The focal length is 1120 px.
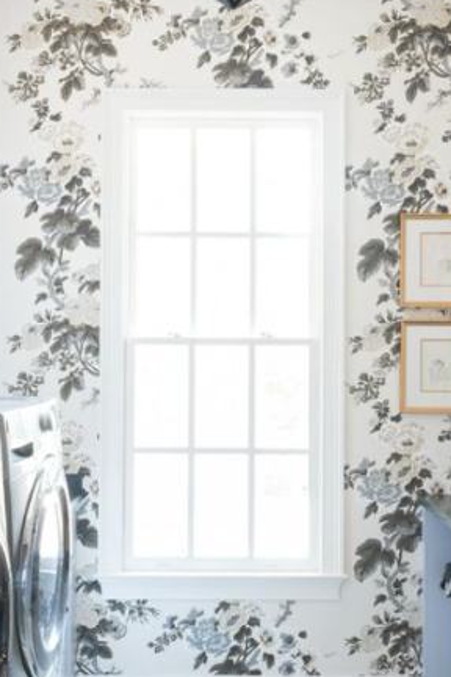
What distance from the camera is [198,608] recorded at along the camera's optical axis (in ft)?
13.0

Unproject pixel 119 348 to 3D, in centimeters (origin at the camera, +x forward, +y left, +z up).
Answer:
(394, 37, -4)

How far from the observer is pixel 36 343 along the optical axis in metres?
3.94

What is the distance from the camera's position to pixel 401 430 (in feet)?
12.9

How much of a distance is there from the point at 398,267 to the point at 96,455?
125 cm

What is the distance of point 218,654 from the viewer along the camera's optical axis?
396cm

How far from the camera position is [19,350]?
394 cm

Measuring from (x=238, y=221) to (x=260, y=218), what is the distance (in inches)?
3.1

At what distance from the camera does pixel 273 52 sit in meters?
3.92

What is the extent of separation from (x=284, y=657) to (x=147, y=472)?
804mm

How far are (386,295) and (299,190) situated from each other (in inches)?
19.3

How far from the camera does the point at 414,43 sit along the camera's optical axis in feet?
12.9

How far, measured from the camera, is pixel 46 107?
12.9ft

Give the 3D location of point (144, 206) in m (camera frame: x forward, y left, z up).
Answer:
(4.01, 0.29, 0.48)

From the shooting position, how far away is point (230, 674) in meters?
3.97

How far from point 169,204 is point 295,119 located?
54 centimetres

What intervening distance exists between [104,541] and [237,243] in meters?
1.15

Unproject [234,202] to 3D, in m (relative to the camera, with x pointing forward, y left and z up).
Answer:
(4.00, -0.03, 0.49)
